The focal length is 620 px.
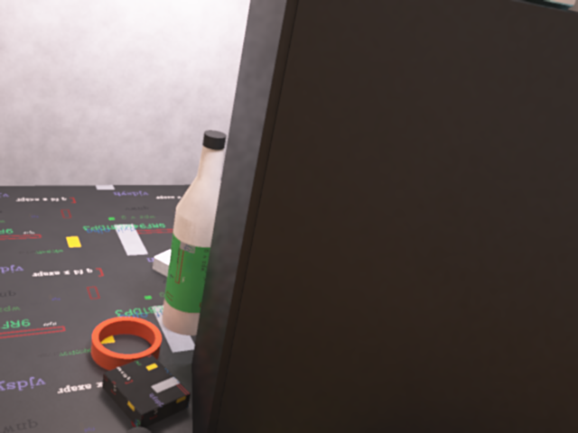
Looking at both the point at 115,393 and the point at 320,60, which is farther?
the point at 115,393

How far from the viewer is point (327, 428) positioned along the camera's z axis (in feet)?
2.06

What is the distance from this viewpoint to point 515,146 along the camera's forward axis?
1.697 ft

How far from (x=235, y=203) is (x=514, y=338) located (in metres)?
0.30

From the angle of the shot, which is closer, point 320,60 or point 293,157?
point 320,60

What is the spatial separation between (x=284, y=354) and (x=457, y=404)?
19.9cm

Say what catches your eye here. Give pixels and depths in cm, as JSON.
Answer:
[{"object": "bottle", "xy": [193, 240], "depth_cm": 85.1}, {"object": "box", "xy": [145, 391], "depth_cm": 76.3}]

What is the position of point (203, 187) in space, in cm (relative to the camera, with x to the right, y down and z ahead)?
(-11.5, -3.9, 83.9)

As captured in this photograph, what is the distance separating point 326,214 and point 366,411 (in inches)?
9.04

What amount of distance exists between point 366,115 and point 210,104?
0.91 m

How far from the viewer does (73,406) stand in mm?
751

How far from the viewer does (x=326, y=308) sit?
56.2 centimetres

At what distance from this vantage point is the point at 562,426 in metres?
0.68

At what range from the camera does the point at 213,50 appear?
4.246 feet

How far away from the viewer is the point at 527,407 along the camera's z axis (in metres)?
0.66

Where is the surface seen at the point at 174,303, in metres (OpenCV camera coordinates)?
(-0.165, 0.126, 0.900)

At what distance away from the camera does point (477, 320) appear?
594 mm

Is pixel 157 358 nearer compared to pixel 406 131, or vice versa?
pixel 406 131
